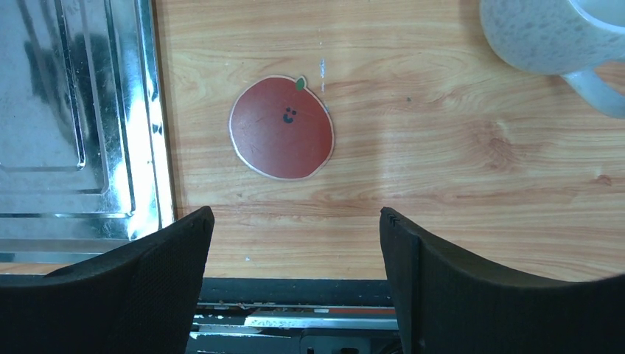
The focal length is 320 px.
State whether the red apple coaster near [281, 123] appears to the right or left of the fingertips in the image. -> left
What is the depth of the speckled white mug relative to the red apple coaster near [281, 123], as seen from the camera: farther or closer? -> closer
quick one: does the speckled white mug move right or left to get to the red apple coaster near [281, 123]? -> left
On screen, is the speckled white mug positioned down or up compared with the red apple coaster near [281, 123]? -> up
